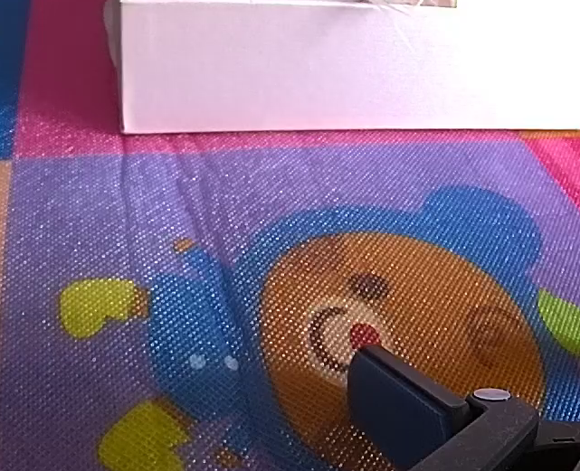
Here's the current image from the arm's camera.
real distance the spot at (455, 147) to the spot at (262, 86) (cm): 8
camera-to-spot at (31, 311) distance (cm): 16
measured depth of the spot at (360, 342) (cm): 17
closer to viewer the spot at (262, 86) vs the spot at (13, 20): spot at (262, 86)
